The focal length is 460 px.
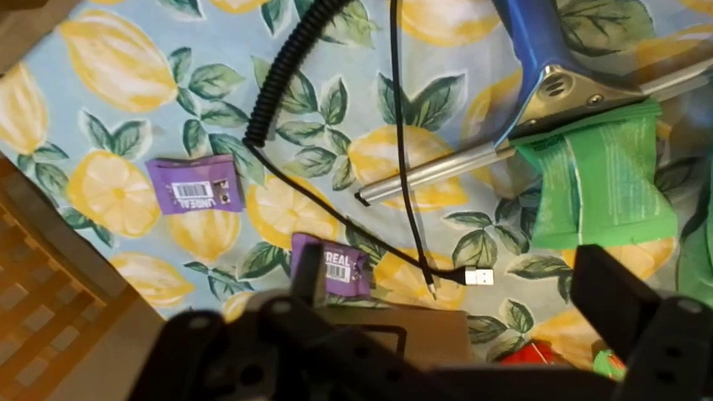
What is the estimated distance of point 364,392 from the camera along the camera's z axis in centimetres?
8.1

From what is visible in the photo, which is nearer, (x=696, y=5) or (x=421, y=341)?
(x=696, y=5)

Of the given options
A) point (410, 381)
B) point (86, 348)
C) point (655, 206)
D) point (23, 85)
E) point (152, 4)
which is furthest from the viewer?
point (86, 348)

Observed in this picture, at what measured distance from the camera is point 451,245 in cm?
35.0

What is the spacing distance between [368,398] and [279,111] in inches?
10.90

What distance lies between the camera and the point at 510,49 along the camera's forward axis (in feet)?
0.92

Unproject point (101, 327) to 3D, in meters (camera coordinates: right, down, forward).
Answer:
(-0.426, 0.213, 0.785)

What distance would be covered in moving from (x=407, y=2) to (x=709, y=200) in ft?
0.76

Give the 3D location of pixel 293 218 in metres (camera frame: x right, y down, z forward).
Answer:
(-0.050, 0.014, 0.373)

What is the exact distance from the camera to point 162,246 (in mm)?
413

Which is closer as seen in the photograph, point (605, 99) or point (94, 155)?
point (605, 99)

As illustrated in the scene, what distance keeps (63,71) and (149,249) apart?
0.16 metres

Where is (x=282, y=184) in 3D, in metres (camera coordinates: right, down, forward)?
(-0.057, -0.013, 0.360)

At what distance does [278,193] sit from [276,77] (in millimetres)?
94

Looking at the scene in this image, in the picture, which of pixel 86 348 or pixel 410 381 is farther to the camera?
pixel 86 348

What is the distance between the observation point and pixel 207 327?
0.10 metres

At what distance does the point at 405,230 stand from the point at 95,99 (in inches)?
10.20

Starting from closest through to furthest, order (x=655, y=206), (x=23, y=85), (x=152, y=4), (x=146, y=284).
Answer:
(x=655, y=206) → (x=152, y=4) → (x=23, y=85) → (x=146, y=284)

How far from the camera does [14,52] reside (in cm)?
125.7

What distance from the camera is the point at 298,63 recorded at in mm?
309

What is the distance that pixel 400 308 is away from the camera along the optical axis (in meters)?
0.39

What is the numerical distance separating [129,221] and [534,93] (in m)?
0.34

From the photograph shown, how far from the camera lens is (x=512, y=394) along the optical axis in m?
0.09
